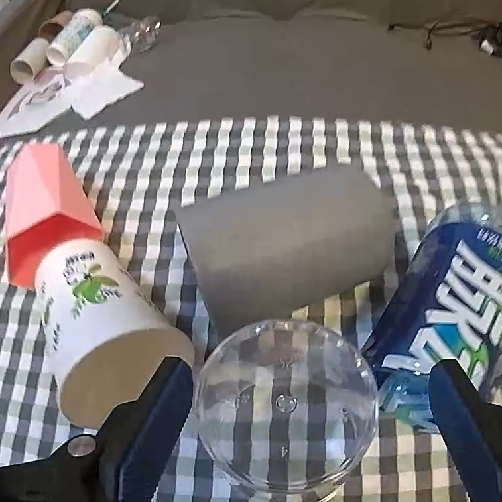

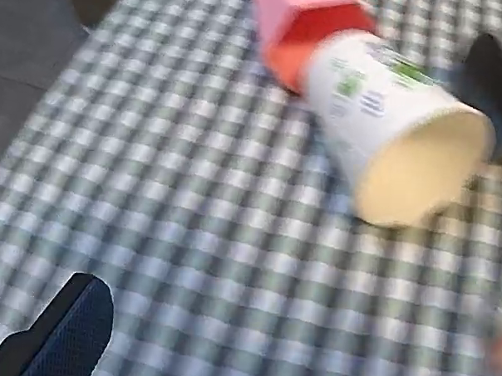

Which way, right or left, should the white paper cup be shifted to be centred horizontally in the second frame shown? left
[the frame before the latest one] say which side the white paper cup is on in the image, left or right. left
